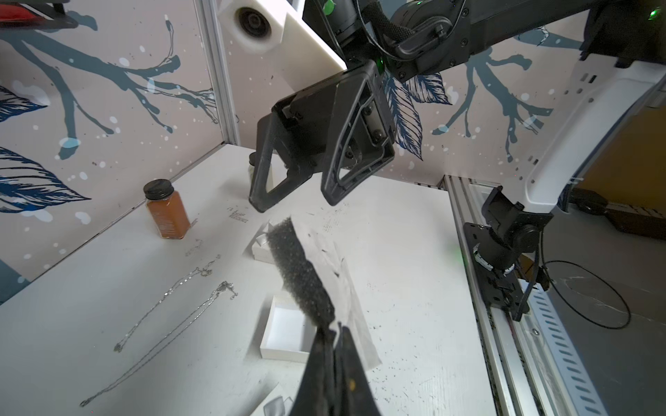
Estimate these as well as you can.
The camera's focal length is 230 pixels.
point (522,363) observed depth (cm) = 34.2
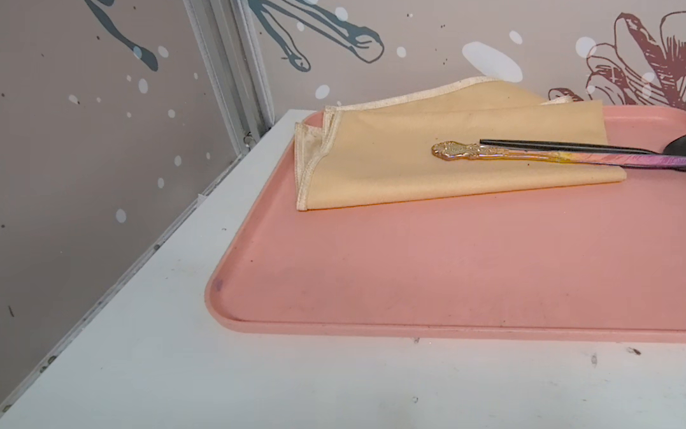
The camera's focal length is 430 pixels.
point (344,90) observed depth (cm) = 49.4
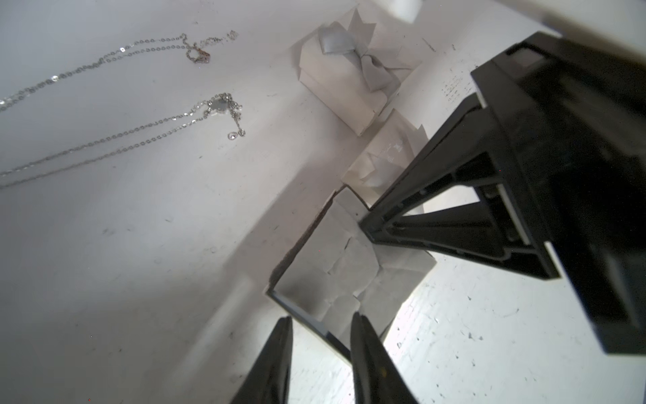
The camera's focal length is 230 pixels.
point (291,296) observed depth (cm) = 11.8
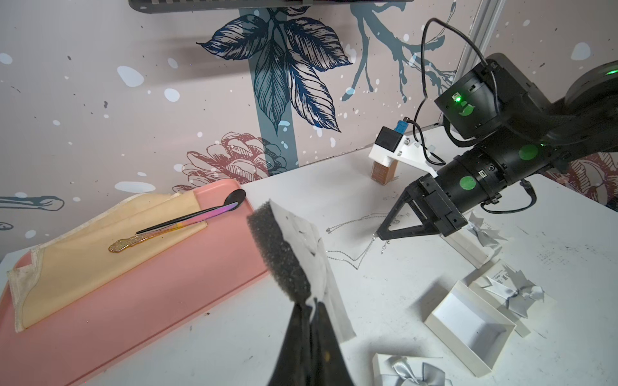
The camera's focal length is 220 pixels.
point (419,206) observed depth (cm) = 27.4
